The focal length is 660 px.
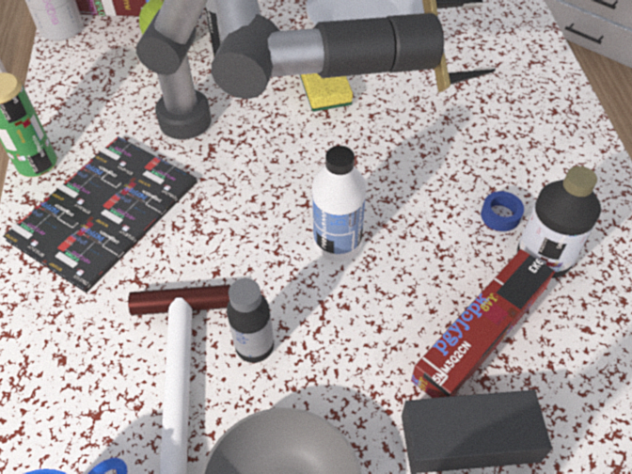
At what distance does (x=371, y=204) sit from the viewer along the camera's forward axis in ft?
2.697

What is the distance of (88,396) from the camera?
26.65 inches

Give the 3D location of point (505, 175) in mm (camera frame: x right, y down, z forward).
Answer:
(244, -79, 848)

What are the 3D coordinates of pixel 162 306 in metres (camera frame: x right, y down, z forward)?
(-0.167, 0.075, 0.715)

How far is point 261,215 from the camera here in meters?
0.813

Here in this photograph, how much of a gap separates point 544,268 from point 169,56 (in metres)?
0.493

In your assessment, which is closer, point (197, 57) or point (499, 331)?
point (499, 331)

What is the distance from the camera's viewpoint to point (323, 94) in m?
0.906

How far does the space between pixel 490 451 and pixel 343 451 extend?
133mm

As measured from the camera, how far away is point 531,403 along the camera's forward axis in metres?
0.623

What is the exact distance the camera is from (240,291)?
0.620 m

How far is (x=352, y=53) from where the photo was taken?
2.071ft

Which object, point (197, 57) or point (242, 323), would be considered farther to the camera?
point (197, 57)

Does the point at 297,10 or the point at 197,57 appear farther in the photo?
the point at 297,10

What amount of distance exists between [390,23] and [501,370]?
1.218 feet

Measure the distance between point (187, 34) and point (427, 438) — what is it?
1.707 ft

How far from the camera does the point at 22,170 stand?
0.841m
